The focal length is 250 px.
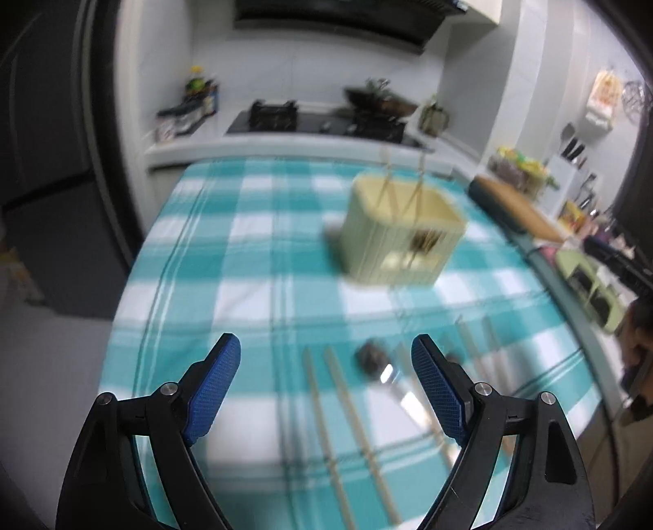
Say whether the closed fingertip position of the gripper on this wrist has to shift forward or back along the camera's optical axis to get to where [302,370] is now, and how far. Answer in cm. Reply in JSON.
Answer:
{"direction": "forward", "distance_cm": 14.3}

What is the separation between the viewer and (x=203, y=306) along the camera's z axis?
312 millimetres

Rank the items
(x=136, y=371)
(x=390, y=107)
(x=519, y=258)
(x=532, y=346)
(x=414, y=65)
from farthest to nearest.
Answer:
(x=414, y=65), (x=390, y=107), (x=519, y=258), (x=532, y=346), (x=136, y=371)

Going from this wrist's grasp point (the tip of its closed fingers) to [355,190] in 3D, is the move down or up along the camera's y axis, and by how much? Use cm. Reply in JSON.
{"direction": "up", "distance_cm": 14.9}

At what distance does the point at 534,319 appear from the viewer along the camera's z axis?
0.37m

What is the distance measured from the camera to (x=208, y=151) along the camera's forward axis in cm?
60.5

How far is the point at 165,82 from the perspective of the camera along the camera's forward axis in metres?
0.55

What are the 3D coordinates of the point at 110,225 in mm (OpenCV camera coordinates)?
(-716, -150, 610)

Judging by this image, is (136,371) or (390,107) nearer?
(136,371)

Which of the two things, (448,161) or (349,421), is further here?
(448,161)

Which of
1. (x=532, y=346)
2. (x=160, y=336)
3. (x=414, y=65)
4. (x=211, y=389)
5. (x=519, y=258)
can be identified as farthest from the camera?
(x=414, y=65)

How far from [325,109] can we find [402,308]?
1.10 m

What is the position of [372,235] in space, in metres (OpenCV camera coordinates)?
(0.061, -0.044, 0.310)

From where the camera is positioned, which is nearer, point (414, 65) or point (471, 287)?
point (471, 287)

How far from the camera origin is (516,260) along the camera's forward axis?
506mm

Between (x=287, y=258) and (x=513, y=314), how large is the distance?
431 millimetres

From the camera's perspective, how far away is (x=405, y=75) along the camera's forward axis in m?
0.97

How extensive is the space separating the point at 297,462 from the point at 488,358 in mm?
304

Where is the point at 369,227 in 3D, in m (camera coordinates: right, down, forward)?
(0.057, -0.053, 0.308)

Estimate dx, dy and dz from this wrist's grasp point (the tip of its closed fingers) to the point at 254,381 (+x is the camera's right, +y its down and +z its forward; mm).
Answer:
(-77, 90, 124)

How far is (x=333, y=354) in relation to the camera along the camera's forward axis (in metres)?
0.29

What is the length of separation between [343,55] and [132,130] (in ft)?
3.21

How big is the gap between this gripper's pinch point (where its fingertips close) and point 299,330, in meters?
0.19

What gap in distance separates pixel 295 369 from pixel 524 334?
407 mm

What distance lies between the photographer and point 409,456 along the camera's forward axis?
0.21m

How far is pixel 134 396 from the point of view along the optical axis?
0.665 feet

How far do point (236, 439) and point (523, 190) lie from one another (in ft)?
3.87
